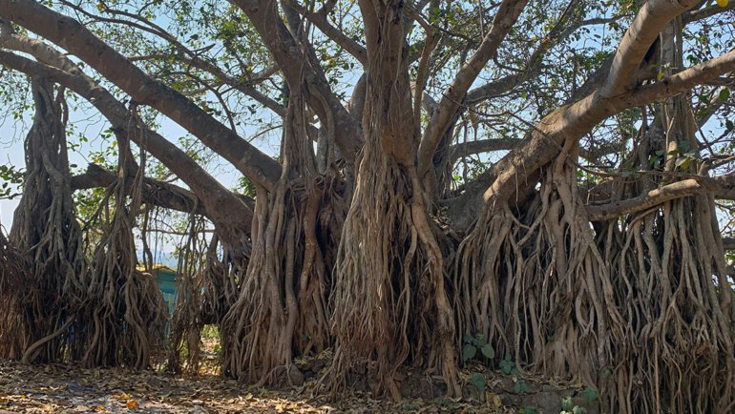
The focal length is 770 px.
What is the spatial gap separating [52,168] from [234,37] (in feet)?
7.14

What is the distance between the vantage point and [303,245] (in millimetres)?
6852

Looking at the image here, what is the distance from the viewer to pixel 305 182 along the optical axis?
6.75 metres

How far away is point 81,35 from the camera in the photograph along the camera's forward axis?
6.57 metres

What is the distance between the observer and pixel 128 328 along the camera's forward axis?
7176 millimetres

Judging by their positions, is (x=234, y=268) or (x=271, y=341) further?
(x=234, y=268)

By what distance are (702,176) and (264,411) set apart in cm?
342

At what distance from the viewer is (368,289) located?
5.59 metres

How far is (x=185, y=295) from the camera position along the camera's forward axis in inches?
298

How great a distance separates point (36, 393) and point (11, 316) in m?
2.03

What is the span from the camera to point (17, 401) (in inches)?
190

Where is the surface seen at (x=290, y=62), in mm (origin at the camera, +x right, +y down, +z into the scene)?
(-646, -1216, 6457)

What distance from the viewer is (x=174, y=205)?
318 inches

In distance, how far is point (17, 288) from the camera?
22.6 feet

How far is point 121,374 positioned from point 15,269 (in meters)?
1.34

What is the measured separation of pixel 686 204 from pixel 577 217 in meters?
0.85

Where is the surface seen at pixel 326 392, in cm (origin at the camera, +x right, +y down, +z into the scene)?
(-30, 138, 572)

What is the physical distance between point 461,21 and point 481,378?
3.87 metres

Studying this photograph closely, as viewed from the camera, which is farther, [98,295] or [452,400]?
[98,295]

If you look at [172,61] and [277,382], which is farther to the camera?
[172,61]

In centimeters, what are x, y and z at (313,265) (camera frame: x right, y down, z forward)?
(-47, 51, 664)
